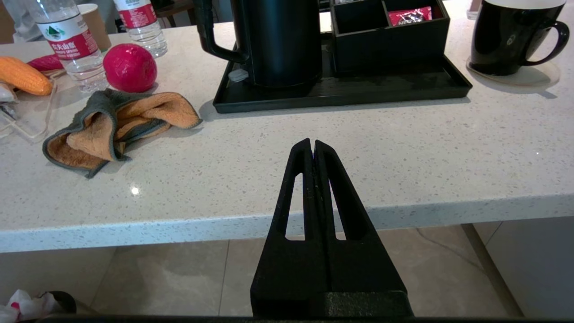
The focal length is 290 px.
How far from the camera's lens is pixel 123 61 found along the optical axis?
0.455 m

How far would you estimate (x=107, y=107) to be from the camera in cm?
35.8

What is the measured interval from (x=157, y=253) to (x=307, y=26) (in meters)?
1.276

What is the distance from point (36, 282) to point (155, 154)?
1319 millimetres

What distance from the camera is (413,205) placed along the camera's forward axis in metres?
0.286

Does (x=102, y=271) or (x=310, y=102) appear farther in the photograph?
(x=102, y=271)

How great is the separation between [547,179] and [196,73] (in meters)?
0.532

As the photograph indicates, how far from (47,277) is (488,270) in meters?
1.832

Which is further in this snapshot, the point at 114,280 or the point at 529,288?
the point at 114,280

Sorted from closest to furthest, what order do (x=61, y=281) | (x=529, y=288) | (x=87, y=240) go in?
(x=87, y=240), (x=529, y=288), (x=61, y=281)

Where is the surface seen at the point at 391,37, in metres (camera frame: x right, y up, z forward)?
(0.157, 0.194, 0.439)

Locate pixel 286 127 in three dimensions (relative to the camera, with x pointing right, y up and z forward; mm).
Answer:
(-2, 52, 396)

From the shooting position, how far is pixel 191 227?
305mm

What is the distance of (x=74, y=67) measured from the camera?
48.7 centimetres

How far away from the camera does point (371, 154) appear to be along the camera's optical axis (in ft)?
1.121

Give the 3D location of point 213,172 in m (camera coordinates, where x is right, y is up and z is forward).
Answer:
(-0.088, -0.007, 0.348)

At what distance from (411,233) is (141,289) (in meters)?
1.178

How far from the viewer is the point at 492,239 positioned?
42.30 inches

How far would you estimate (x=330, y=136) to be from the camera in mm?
375

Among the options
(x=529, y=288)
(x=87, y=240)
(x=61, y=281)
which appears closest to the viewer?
(x=87, y=240)

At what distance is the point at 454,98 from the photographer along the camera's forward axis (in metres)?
0.409

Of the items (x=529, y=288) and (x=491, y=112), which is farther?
(x=529, y=288)

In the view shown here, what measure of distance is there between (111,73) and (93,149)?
0.163 metres
